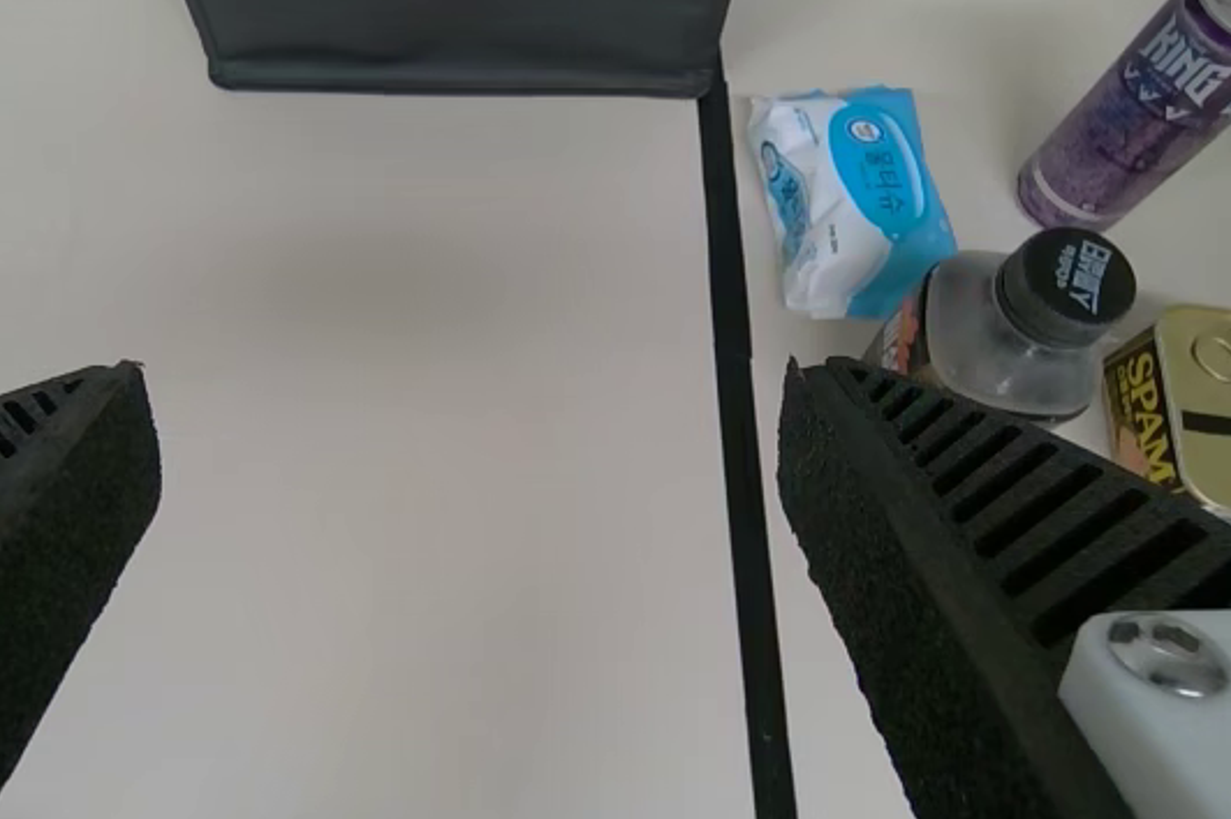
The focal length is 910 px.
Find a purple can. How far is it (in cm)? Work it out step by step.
Location: (1158, 98)
Endpoints: (1118, 58), (1212, 140)
Size in pixels = √((1212 − 1118)² + (140 − 58)²) = 125 px
True size ≈ 5.6 cm
Depth = focal length × true size ÷ size in pixels = 910 × 5.6 ÷ 125 = 40.8 cm
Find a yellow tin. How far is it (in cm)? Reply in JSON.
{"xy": [1192, 410], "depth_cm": 41.5}
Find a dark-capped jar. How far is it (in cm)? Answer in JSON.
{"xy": [1005, 329], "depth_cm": 33.5}
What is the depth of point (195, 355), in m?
0.464
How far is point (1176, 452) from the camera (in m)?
0.409
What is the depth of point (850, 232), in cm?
44.8
